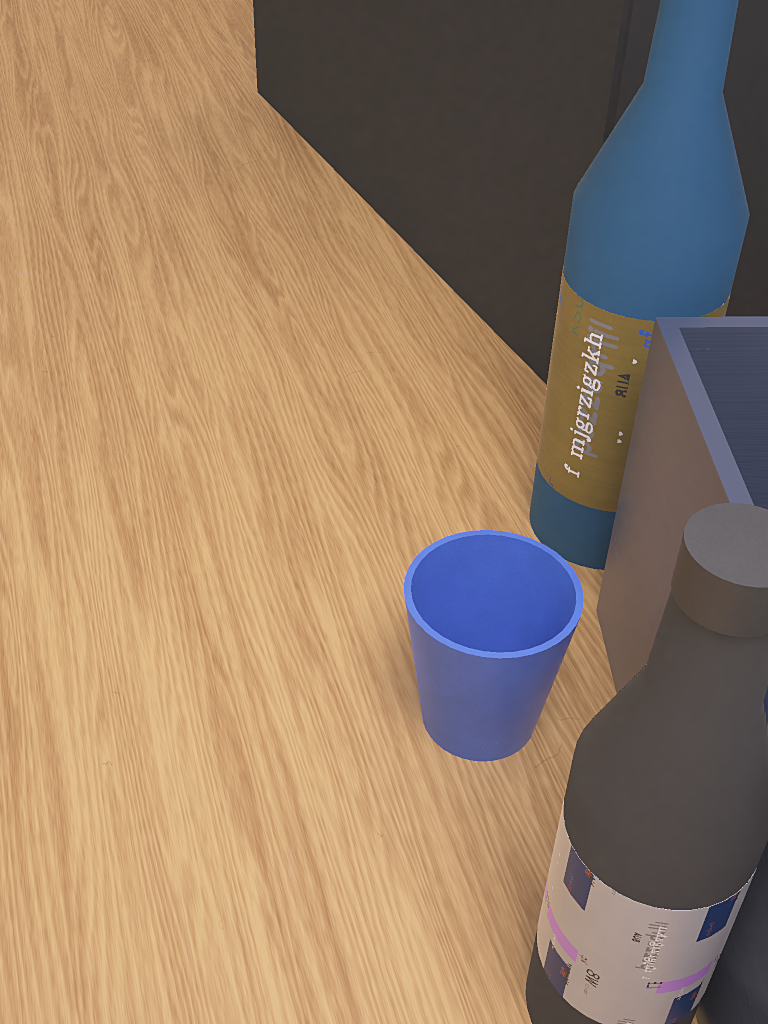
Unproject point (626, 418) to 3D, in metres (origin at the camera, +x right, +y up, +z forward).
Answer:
(0.112, 0.043, 0.546)

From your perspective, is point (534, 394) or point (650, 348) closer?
point (650, 348)

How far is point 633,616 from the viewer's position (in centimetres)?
51.6

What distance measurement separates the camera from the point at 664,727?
1.029 feet

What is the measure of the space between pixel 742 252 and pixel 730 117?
9.4cm

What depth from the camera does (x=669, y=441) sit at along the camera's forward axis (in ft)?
1.505

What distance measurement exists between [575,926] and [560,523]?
0.874 ft

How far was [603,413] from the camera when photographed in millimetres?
549

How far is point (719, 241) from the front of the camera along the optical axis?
1.612ft

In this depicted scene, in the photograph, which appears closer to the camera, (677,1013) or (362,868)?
(677,1013)

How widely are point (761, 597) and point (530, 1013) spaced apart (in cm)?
22.7

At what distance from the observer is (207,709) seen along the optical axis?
536 mm

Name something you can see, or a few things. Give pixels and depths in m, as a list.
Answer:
- cup (488, 614): 0.533 m

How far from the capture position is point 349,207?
90.3cm

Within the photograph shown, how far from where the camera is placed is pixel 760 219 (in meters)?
0.693

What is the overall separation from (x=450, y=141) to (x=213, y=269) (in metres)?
0.189

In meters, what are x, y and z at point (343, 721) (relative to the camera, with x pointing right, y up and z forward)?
(-0.018, -0.094, 0.533)
